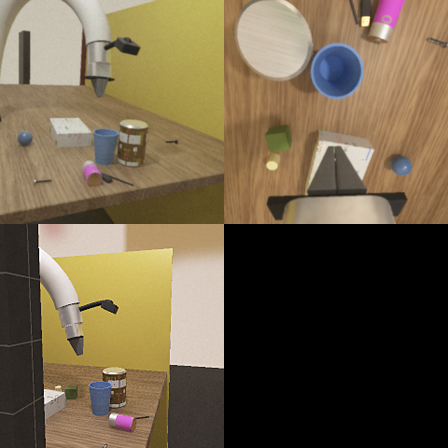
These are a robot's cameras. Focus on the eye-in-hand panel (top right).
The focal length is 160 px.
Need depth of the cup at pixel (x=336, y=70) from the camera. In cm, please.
28.0 cm
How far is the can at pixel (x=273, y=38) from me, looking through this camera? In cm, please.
16.0 cm
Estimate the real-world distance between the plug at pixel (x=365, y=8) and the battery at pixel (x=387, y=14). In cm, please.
3.6 cm
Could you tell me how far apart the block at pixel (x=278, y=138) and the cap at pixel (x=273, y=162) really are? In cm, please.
5.8 cm
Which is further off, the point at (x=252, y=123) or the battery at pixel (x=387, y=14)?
The point at (x=252, y=123)
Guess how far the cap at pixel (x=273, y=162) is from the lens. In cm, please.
29.4 cm
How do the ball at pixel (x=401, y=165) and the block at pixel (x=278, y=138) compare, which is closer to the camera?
The block
